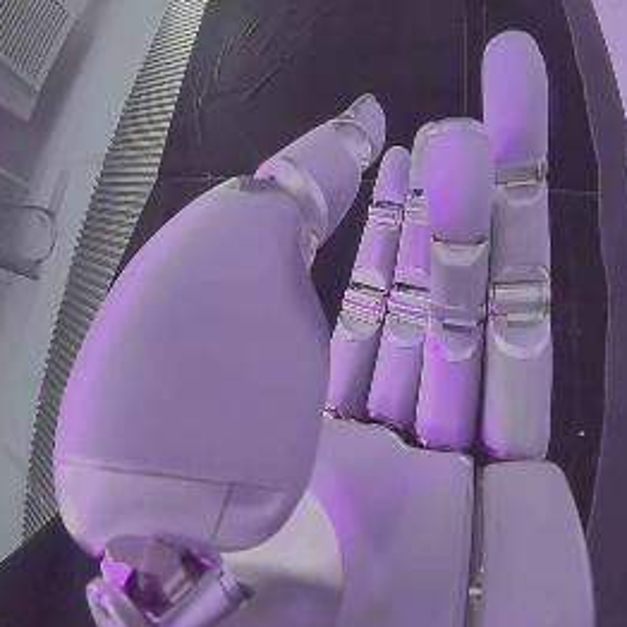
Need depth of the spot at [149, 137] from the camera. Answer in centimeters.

Roughly 110 cm from the viewpoint.

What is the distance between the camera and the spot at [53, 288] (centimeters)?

Estimated at 116 cm.

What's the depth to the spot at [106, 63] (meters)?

Maybe 1.36 m.

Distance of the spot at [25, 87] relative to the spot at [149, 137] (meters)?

Straight line: 1.10 m.

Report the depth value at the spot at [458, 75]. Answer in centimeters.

Depth: 66 cm.

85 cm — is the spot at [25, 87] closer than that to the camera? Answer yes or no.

no

